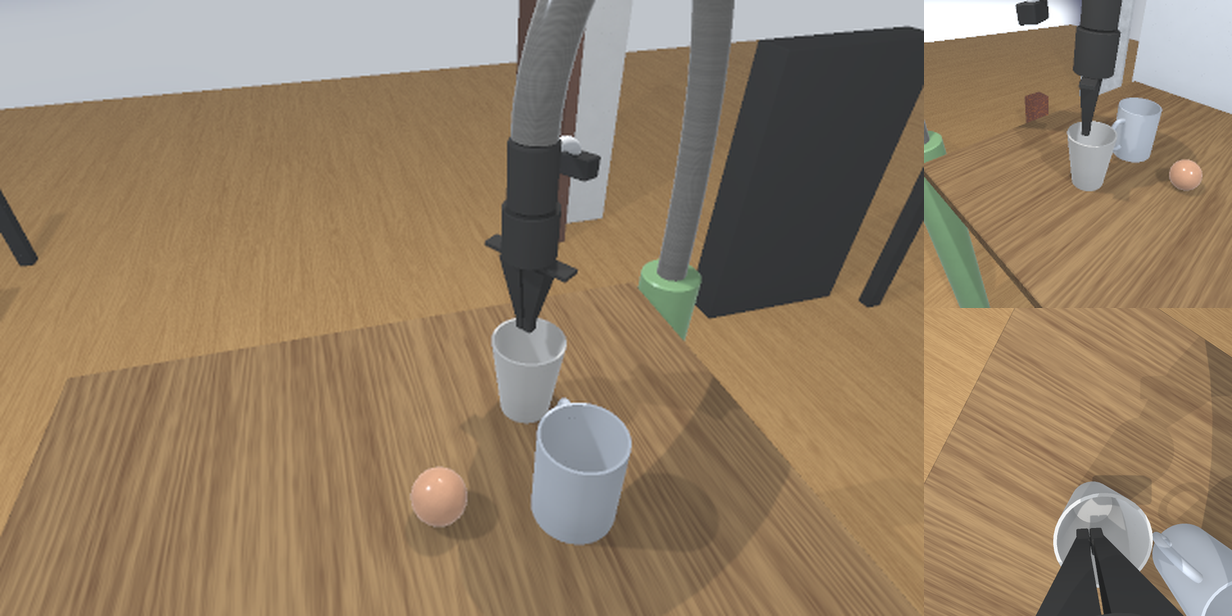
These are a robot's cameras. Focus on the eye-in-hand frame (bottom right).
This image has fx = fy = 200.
which one closer to camera, the mug @ 1203,560 or the cup @ 1106,516?
The mug.
What depth would a depth sensor at the camera report for pixel 936,443?
104.3 cm.
i need the depth for pixel 1197,390
26.0 cm.
how far away is the mug @ 1203,560 from the cup @ 1106,516
11.5 cm.
Camera distance of pixel 1043,498?
27.3 cm.
Estimate the camera's range to pixel 1028,568.
28.4 cm.
Pixel 1021,344 — depth?
25.0 cm.
